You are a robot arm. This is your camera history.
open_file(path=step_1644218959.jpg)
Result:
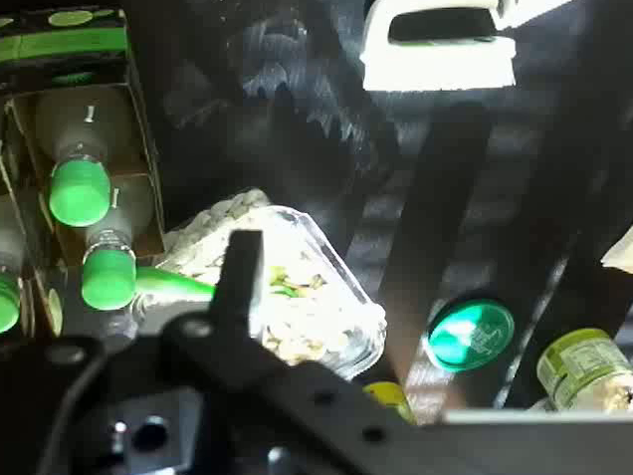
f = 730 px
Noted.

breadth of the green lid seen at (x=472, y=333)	3.3 inches
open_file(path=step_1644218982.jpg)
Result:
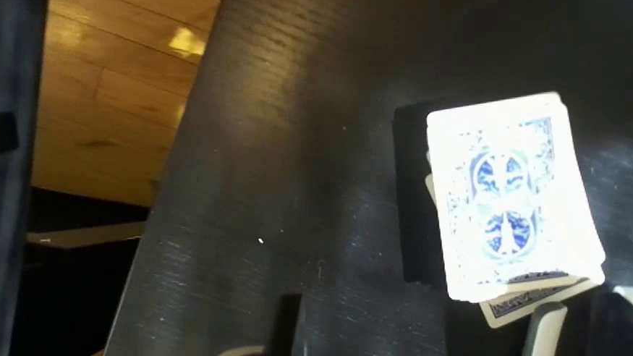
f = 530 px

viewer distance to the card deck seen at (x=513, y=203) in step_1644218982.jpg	10.7 inches
